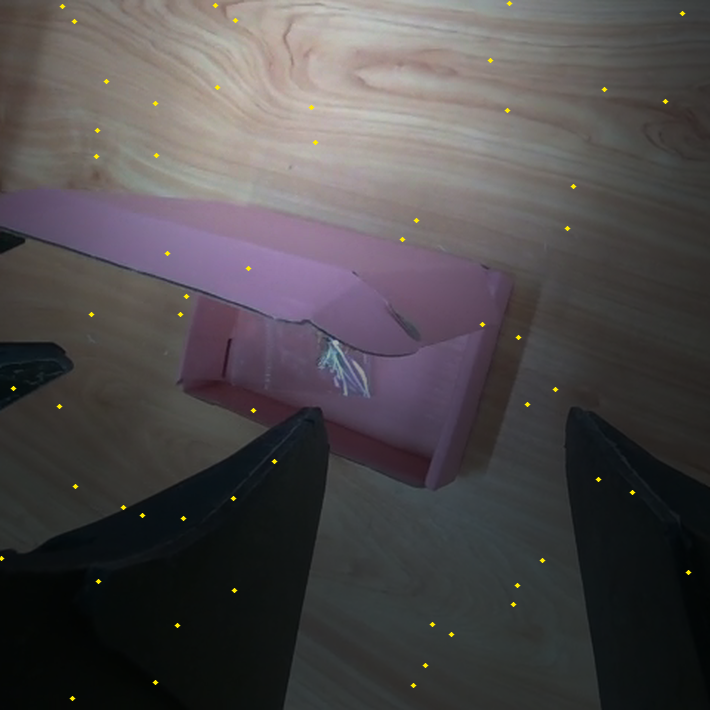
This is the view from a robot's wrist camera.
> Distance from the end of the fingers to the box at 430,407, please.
10 cm.
